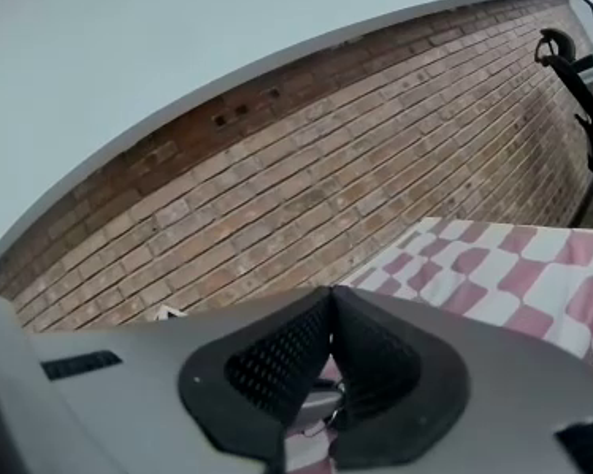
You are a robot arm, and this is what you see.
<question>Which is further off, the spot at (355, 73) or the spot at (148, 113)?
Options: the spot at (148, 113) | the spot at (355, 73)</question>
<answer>the spot at (355, 73)</answer>
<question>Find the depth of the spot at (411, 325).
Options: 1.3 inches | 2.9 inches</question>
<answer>2.9 inches</answer>
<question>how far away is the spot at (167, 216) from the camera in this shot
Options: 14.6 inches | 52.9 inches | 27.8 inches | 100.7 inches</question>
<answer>27.8 inches</answer>
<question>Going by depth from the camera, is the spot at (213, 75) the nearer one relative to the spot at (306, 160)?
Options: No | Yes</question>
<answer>Yes</answer>
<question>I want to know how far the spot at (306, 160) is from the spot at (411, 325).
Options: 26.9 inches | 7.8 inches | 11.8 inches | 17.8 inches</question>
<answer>26.9 inches</answer>
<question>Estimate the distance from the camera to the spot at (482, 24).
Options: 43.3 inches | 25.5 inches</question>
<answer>25.5 inches</answer>
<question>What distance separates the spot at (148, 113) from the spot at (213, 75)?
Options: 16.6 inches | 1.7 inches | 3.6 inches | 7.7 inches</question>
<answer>7.7 inches</answer>
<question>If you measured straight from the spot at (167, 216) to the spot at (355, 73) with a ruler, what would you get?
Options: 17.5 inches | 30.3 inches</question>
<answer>30.3 inches</answer>
